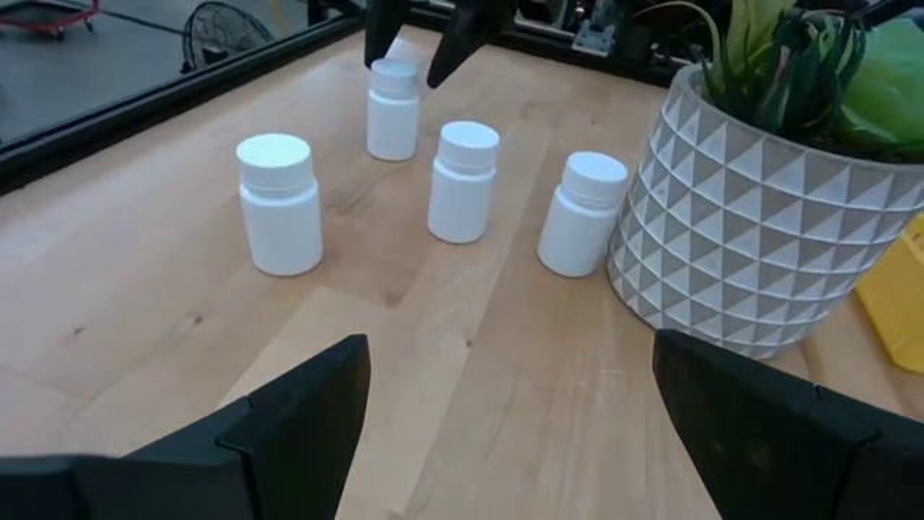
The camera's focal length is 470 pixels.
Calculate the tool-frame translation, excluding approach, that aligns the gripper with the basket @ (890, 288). The gripper should go 26.4 centimetres to the right and 6.1 centimetres down.
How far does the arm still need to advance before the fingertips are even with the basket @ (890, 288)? Approximately 18.0 centimetres.
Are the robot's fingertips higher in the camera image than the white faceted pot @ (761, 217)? No.
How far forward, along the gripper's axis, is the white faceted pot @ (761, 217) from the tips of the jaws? Close to 10.9 centimetres.
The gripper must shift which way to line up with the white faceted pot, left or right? Right, I think.
